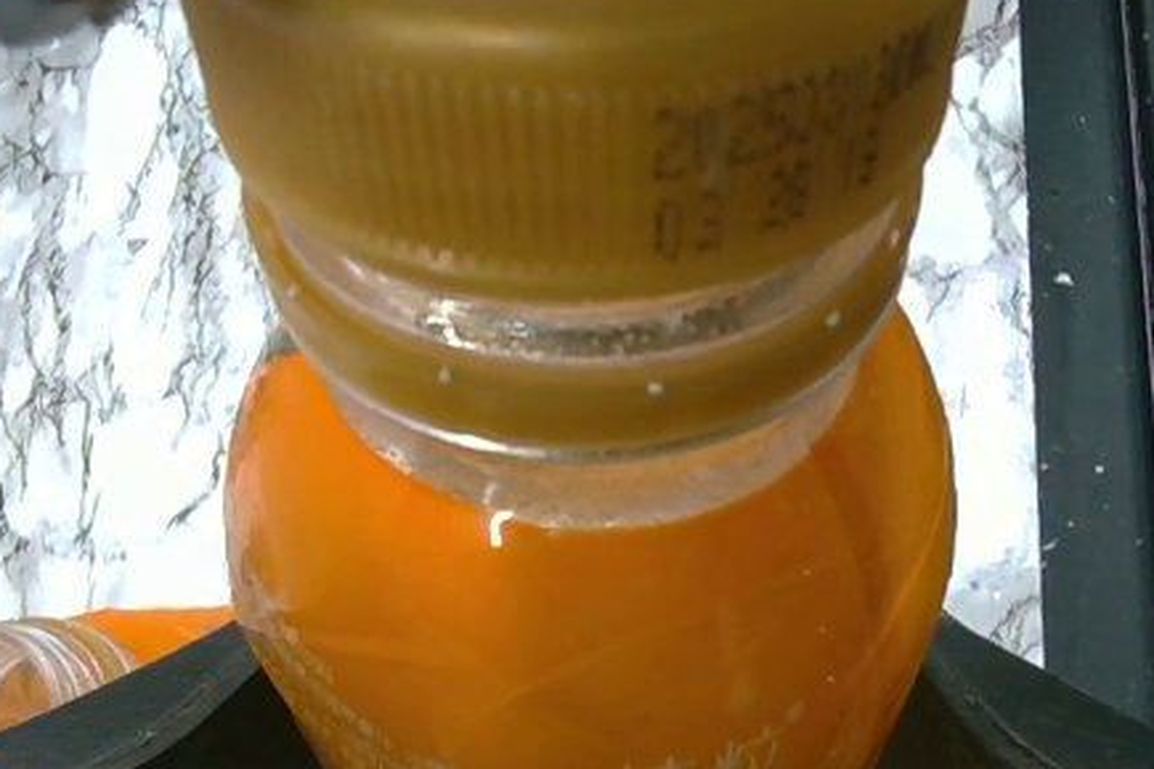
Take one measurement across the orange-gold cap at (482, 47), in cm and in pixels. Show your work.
Real size ~ 3.4 cm
Edges: (197, 47), (953, 47)
Size in pixels = 953 - 197 = 756 px
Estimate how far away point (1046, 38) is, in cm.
32.4
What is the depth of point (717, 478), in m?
0.061
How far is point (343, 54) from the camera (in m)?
0.040
